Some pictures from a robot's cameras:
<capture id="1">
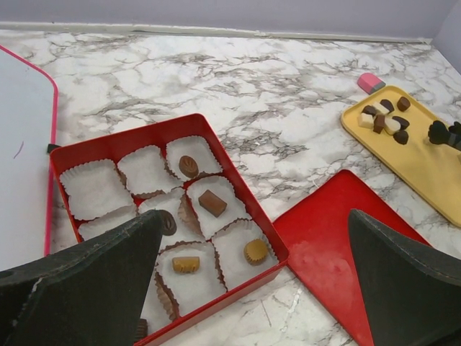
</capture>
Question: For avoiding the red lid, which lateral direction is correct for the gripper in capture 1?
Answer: left

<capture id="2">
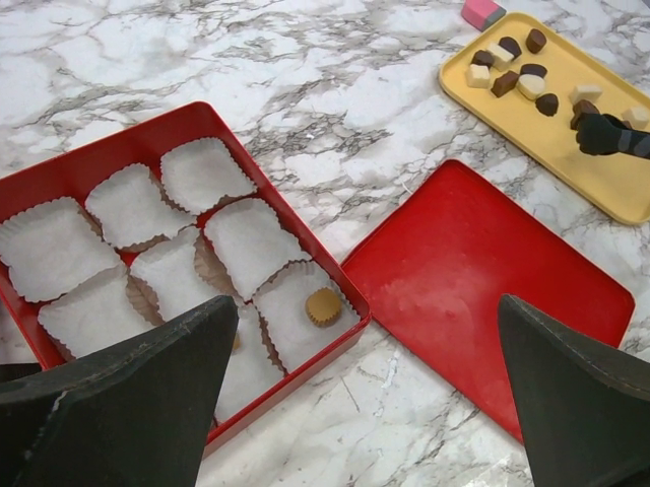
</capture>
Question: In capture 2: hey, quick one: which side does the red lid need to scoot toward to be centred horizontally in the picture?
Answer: left

